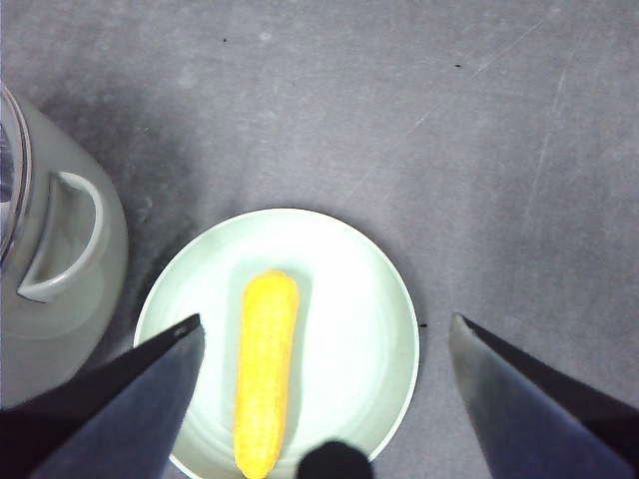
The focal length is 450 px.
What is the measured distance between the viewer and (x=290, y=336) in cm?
31.5

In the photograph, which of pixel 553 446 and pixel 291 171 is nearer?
pixel 553 446

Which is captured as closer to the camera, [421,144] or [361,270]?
[361,270]

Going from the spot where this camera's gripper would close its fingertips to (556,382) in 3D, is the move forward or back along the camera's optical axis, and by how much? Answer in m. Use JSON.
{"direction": "back", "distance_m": 0.042}

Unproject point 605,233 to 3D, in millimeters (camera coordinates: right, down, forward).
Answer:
(220, -4, 358)

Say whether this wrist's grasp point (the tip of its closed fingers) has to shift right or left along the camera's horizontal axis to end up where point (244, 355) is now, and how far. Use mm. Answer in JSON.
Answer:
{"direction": "left", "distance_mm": 56}

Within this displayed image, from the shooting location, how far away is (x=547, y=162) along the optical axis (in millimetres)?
383

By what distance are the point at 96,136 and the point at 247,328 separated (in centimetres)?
24.6

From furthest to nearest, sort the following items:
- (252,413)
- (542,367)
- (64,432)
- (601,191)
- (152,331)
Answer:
(601,191) > (152,331) > (252,413) > (542,367) > (64,432)

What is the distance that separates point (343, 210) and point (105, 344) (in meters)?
0.21

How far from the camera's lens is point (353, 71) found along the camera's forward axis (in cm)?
42.7

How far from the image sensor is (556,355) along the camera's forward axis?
329 mm

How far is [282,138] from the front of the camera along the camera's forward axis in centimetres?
40.6

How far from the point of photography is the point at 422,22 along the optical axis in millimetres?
443

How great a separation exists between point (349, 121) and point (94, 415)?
1.188 feet

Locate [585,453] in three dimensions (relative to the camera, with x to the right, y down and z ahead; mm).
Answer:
(43, 36, 75)

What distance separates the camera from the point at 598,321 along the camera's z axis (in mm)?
335

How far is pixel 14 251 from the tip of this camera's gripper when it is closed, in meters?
0.19

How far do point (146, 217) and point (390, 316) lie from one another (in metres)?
0.22

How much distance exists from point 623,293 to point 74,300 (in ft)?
1.26

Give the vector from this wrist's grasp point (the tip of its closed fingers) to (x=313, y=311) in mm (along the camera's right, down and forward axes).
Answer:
(-11, 31, 211)

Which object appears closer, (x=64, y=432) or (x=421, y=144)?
(x=64, y=432)

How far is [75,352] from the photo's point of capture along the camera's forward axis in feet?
0.99

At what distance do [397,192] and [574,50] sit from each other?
22.2 cm

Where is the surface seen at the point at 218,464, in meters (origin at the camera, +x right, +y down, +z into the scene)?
(-0.073, 0.152, 0.303)

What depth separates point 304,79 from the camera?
0.43 m

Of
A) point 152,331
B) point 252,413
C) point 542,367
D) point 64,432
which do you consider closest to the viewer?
point 64,432
